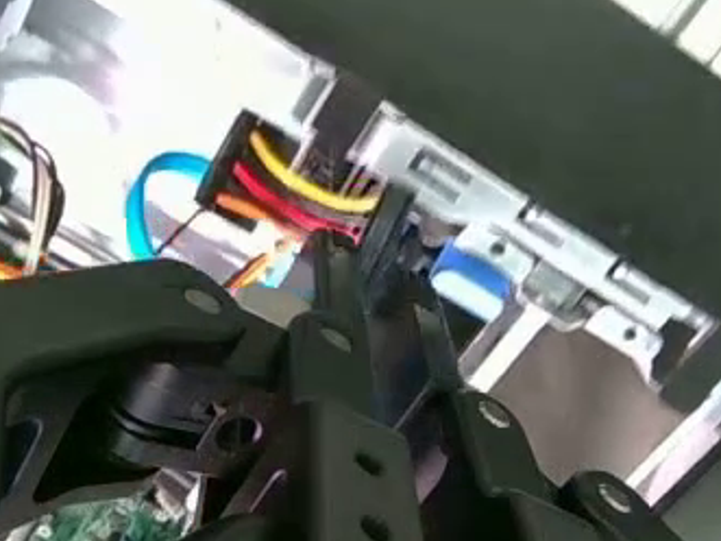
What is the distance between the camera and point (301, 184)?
About 17.8 cm

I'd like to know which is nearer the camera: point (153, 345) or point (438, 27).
Point (153, 345)

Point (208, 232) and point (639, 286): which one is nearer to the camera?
Point (639, 286)

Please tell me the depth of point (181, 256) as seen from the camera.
About 35.3 cm

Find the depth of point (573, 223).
About 16.8 cm

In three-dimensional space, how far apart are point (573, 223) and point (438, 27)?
About 4.5 cm

